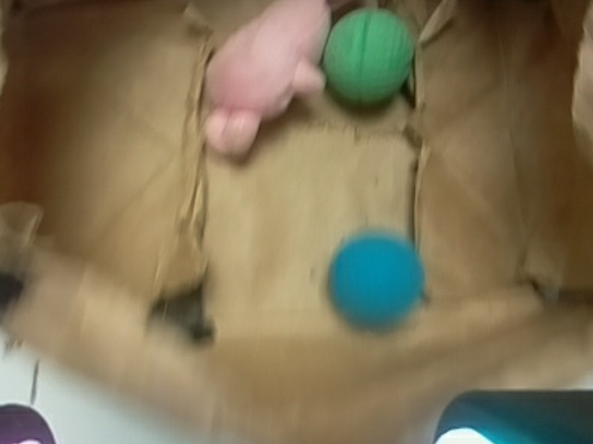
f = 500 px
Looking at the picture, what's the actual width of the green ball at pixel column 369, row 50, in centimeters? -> 3.8 centimeters
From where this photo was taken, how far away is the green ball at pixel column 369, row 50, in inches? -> Close to 8.2 inches.
